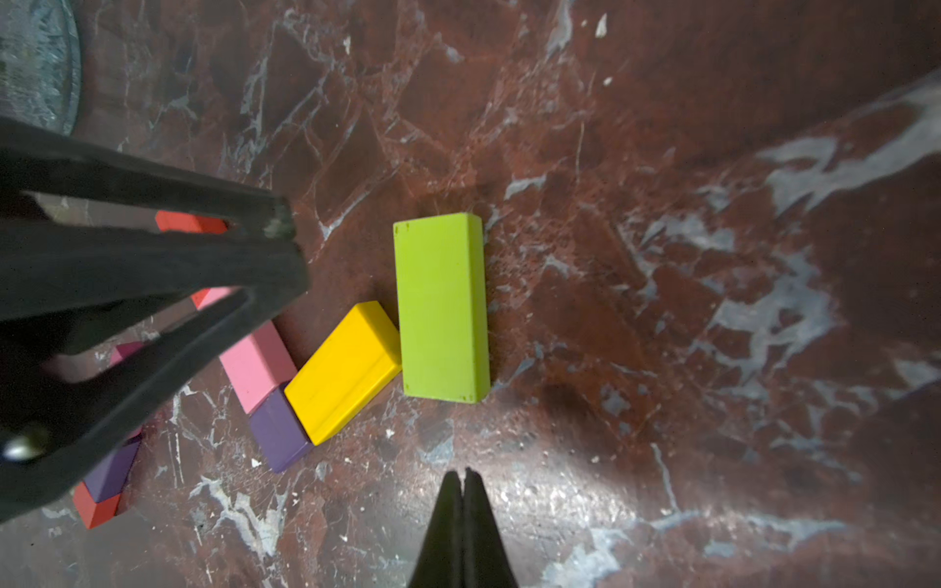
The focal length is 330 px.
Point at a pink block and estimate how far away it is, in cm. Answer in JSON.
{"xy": [256, 362], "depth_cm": 15.9}
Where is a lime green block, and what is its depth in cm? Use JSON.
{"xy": [439, 243], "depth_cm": 11.5}
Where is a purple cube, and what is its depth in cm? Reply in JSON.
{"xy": [285, 444], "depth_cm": 15.4}
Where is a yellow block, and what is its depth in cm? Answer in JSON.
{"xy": [354, 364], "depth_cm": 13.6}
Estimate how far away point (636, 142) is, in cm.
10.1
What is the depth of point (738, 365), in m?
0.094
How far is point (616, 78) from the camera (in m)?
0.102
